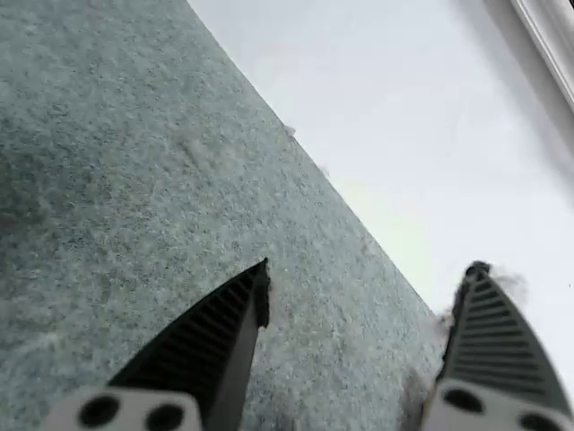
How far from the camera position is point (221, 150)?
33.5 cm

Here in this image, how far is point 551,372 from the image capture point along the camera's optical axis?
0.080 meters

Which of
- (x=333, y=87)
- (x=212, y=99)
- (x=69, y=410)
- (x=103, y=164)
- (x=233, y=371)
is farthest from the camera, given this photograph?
(x=333, y=87)

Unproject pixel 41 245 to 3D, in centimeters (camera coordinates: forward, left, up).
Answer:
(18.8, 11.3, -1.4)

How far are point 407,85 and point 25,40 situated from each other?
31.9 cm

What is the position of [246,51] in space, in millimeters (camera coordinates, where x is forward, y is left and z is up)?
(425, 42, 172)

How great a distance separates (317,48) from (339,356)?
292 mm

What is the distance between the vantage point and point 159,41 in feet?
1.119

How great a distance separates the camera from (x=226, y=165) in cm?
33.0

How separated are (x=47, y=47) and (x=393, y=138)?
0.318 metres

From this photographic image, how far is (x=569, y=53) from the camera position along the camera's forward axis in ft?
1.058

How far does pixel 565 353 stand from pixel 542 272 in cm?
13.1

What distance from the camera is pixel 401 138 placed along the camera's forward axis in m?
0.428

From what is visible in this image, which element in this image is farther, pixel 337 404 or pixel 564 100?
pixel 564 100

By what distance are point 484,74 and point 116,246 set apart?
0.352 metres

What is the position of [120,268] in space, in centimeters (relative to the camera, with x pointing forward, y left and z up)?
(21.3, 8.7, -2.8)

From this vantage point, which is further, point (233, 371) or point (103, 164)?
point (103, 164)

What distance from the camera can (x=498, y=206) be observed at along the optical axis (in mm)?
436

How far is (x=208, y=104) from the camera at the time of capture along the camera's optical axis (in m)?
0.353

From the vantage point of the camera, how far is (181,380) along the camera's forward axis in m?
0.085

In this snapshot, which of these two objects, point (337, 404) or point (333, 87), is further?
point (333, 87)

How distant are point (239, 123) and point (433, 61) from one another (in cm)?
19.2

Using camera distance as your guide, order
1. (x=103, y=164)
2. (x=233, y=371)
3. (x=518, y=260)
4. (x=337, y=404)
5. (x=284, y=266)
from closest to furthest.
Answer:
(x=233, y=371)
(x=103, y=164)
(x=337, y=404)
(x=284, y=266)
(x=518, y=260)
